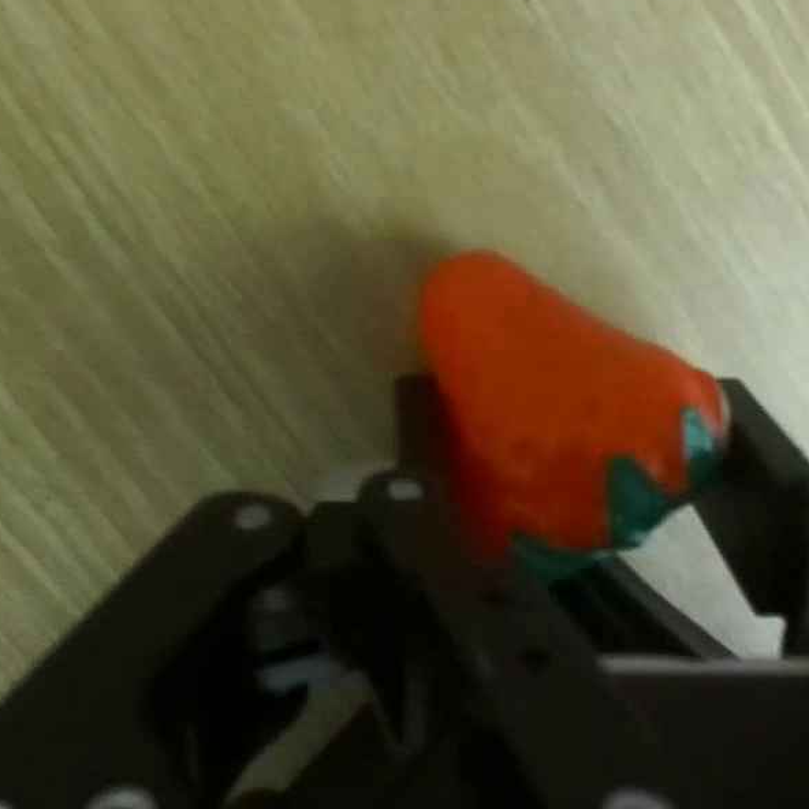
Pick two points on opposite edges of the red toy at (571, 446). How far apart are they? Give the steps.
Real size ≈ 4.3 cm
Edge pixels: (423, 363), (677, 506)
Size in the image = √((677 − 423)² + (506 − 363)²) = 291 px
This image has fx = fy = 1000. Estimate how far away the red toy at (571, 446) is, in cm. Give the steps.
Depth = focal length × real size / size in the image = 1000 × 4.3 / 291 = 14.8 cm
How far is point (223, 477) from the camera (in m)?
0.167
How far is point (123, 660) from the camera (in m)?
0.094
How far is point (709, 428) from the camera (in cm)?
13.7
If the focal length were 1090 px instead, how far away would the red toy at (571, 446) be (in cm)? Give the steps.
Depth = focal length × real size / size in the image = 1090 × 4.3 / 291 = 16.1 cm
